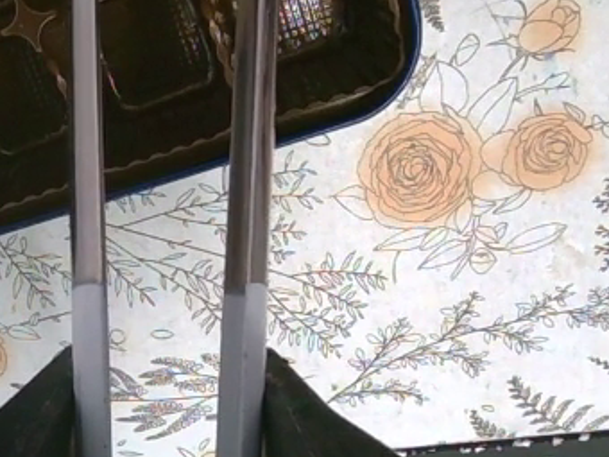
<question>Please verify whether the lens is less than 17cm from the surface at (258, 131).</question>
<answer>yes</answer>
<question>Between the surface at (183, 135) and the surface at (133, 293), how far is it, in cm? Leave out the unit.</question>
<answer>8.3</answer>
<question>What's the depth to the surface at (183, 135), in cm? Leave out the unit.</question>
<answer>20.9</answer>
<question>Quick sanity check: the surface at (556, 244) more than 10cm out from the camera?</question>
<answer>yes</answer>
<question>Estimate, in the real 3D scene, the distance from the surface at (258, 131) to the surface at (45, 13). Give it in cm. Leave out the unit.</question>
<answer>9.4</answer>
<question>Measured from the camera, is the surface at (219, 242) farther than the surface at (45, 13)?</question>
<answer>yes</answer>
